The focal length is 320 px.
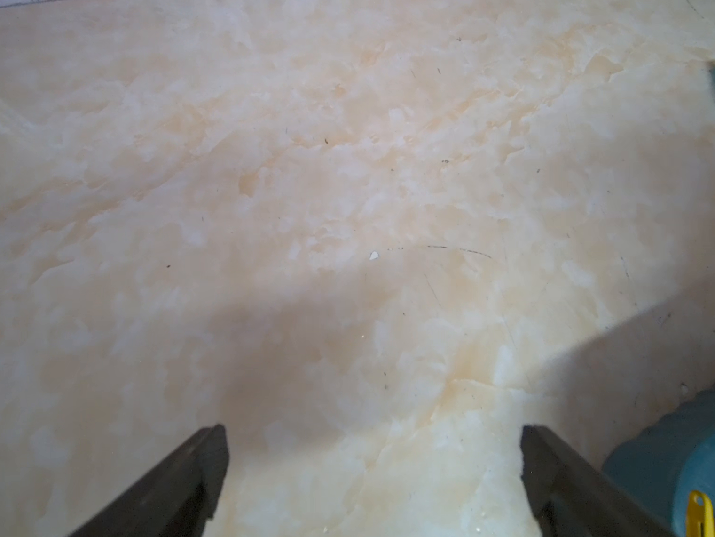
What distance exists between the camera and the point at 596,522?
6.4 cm

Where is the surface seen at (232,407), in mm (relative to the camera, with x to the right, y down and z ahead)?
(-74, 77, 193)

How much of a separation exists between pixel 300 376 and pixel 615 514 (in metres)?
0.164

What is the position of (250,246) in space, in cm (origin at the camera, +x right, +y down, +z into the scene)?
(-7.5, -1.5, 22.6)

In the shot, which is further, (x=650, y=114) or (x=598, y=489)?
(x=650, y=114)

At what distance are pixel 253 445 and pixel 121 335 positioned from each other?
0.347 ft

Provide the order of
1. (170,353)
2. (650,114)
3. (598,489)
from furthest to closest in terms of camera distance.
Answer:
(650,114), (170,353), (598,489)

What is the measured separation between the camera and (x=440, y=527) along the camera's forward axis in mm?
175

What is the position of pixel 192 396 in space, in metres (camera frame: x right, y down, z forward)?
(-0.098, 0.071, 0.194)

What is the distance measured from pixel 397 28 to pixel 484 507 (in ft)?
1.211

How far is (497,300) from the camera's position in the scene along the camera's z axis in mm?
217

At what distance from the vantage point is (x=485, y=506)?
0.178 metres

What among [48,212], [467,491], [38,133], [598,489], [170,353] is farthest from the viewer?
[38,133]

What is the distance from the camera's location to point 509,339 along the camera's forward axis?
8.23 inches

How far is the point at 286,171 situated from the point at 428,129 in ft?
0.401

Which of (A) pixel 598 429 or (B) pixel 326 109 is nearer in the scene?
(A) pixel 598 429

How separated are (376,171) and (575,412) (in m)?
0.206

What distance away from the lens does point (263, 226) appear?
23.2 cm

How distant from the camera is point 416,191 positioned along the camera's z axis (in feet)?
0.802

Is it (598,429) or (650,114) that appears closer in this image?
(598,429)

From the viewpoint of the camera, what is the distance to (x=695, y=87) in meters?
0.292

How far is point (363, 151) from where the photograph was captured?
0.839 ft

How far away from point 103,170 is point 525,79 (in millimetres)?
363
